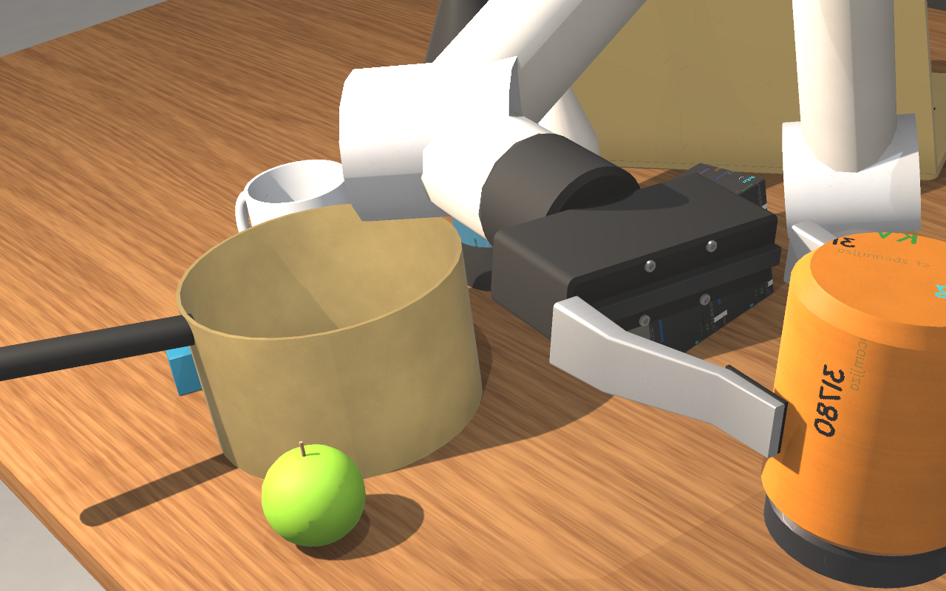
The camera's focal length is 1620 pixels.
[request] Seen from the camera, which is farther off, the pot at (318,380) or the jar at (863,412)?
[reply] The pot.
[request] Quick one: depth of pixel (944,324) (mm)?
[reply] 539 mm.
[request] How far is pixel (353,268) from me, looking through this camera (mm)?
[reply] 1225 mm.
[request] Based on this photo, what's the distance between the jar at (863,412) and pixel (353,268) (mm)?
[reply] 712 mm.
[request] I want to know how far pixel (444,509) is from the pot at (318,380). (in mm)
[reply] 116 mm.
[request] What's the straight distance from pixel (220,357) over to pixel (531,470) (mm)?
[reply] 217 mm.
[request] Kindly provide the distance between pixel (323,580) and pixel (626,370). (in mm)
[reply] 438 mm.
